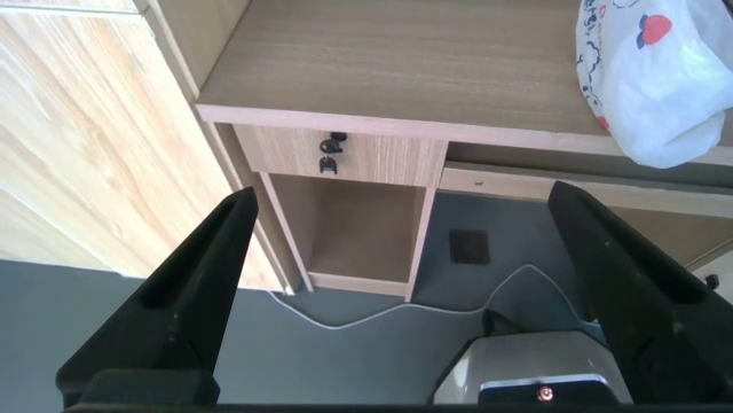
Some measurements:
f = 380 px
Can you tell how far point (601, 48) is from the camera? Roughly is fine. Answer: ~16 in
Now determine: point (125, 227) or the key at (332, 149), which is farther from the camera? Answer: point (125, 227)
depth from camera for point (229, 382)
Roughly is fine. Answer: ~38 in
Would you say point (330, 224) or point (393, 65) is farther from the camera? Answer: point (330, 224)
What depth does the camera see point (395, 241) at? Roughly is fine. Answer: ~40 in
